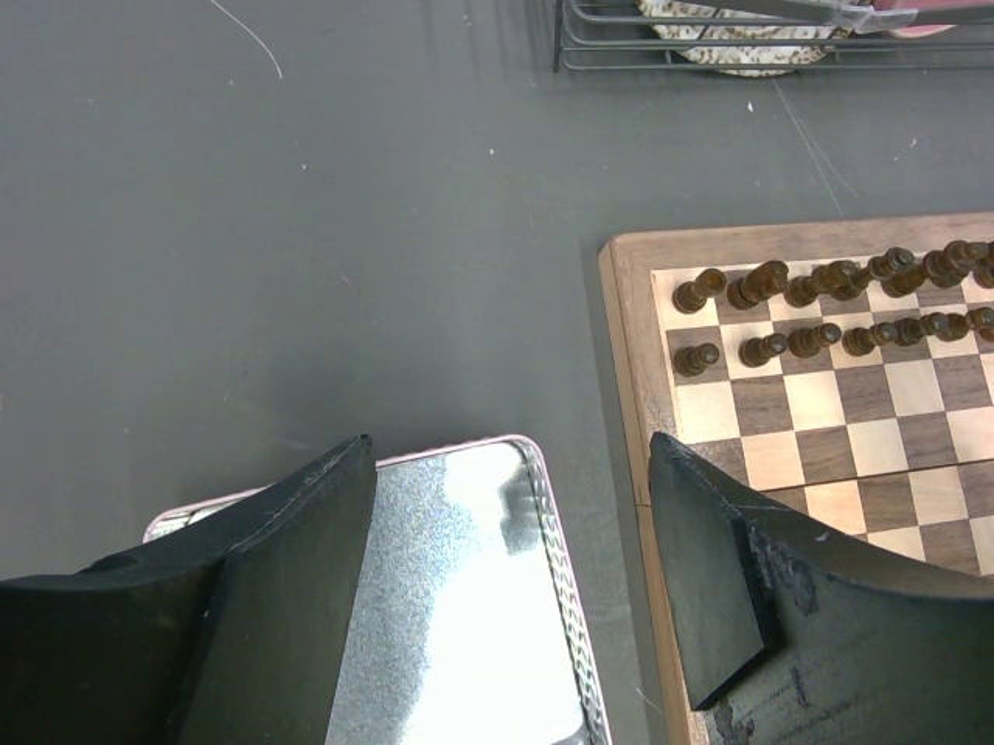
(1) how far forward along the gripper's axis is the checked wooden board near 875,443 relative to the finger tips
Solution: 9.9cm
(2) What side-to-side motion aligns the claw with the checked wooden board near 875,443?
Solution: 19.5cm right
